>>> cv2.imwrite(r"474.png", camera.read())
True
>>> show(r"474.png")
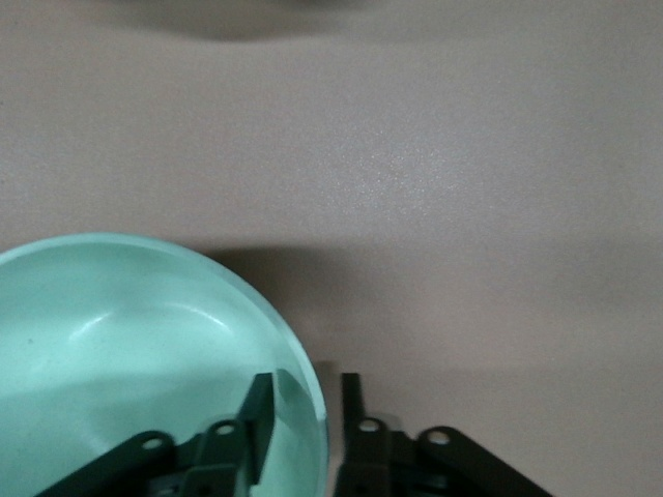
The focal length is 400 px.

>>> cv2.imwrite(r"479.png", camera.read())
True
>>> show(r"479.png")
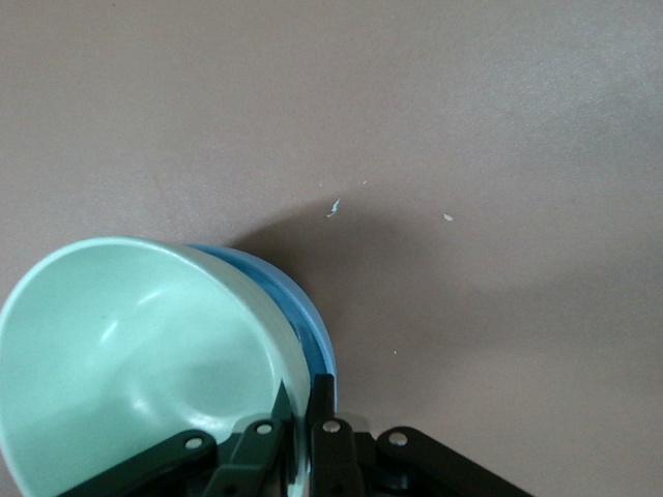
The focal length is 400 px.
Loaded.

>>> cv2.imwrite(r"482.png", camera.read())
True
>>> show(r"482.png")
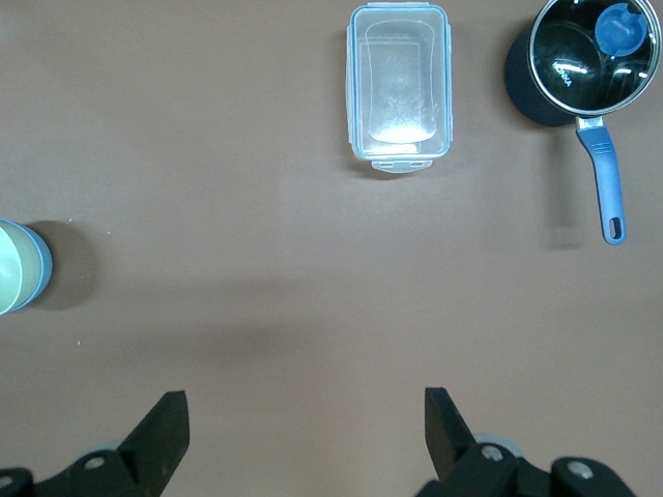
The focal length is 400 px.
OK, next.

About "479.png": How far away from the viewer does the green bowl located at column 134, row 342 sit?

19.0 centimeters

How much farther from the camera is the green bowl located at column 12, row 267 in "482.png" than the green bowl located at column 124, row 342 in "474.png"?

35.6 centimeters

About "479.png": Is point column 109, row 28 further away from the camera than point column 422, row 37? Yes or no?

yes

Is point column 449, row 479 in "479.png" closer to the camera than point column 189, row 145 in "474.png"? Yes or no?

yes

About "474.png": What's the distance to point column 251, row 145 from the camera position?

16.5 centimeters

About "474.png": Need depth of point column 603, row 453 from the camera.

18.2 centimeters

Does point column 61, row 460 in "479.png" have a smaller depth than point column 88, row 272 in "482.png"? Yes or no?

yes

